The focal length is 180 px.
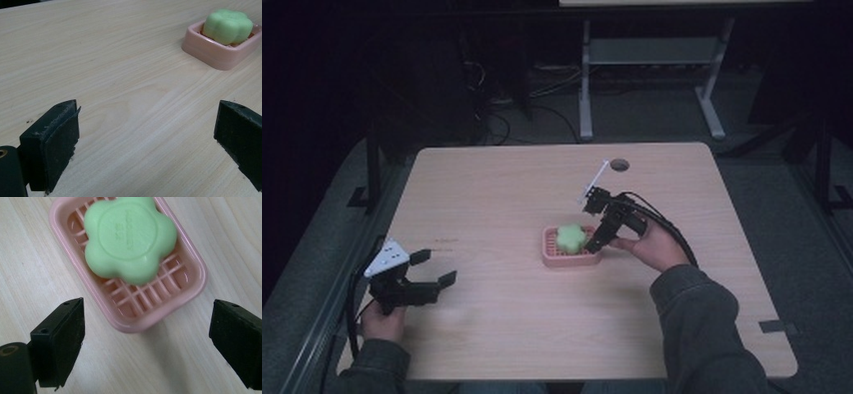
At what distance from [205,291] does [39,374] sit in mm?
145

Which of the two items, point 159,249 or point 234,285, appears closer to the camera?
point 159,249

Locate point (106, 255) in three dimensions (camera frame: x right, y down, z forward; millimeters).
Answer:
(-15, -26, 113)

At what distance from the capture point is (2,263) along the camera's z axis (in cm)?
17.0

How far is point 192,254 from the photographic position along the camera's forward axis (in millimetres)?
133

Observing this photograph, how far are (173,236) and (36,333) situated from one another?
9.7 centimetres

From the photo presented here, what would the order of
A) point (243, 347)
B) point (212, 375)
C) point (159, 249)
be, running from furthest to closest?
1. point (212, 375)
2. point (159, 249)
3. point (243, 347)

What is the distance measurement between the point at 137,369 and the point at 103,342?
0.039m

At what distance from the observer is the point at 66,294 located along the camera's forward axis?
0.546ft

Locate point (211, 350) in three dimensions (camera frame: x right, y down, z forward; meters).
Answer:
(0.073, 0.050, 0.161)

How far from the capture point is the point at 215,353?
0.529 feet

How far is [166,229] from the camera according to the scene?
114 mm

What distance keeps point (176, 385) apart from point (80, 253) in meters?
0.142

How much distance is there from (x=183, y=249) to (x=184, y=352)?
0.297 ft

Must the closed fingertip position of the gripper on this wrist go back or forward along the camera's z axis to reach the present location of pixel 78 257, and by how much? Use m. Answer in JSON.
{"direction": "forward", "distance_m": 0.021}

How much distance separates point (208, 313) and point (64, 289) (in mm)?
135

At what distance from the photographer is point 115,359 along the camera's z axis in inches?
6.43

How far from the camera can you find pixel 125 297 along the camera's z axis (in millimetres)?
148

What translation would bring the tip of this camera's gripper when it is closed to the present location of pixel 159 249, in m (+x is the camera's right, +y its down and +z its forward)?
(0.011, -0.036, 0.003)

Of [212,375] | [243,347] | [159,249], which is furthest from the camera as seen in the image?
[212,375]

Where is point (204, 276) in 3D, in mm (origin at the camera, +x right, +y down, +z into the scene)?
(54, -14, 131)

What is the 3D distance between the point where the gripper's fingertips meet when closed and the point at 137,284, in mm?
16

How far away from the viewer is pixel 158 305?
13.8cm

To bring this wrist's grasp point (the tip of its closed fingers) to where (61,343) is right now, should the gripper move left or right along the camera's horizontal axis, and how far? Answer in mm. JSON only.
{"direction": "left", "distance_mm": 35}

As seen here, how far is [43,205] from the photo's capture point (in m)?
0.170

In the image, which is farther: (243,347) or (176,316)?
(176,316)

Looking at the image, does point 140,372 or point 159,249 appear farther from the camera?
point 140,372
